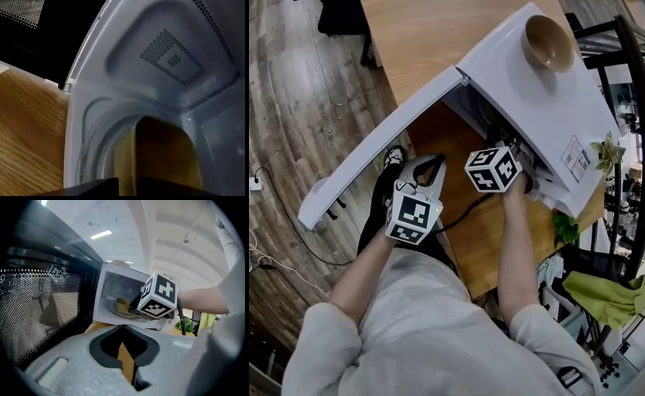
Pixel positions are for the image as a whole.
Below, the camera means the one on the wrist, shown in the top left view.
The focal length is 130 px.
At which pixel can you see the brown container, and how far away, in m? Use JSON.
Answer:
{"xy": [164, 151], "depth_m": 0.138}

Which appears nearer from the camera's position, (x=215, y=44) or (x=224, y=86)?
(x=215, y=44)

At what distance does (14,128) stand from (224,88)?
37.2cm

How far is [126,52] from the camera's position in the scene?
17.1 cm

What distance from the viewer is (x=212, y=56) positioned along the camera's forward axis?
182 millimetres

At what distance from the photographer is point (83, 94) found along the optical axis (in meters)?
0.173

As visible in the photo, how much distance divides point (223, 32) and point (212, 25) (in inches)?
0.94

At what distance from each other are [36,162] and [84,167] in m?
0.071

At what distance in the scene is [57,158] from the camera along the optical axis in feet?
0.489

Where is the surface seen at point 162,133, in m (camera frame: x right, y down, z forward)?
(0.046, 0.041, 0.140)

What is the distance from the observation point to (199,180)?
119 millimetres

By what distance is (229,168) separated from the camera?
190mm

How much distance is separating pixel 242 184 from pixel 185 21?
0.302 meters

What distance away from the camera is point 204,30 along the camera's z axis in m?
0.138

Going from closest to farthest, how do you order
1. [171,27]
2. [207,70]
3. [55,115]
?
[171,27] → [55,115] → [207,70]

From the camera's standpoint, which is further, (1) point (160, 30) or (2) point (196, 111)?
(2) point (196, 111)

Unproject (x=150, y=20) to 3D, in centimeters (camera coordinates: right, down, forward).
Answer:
(3.0, -8.9, 13.4)

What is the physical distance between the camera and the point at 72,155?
0.419 ft
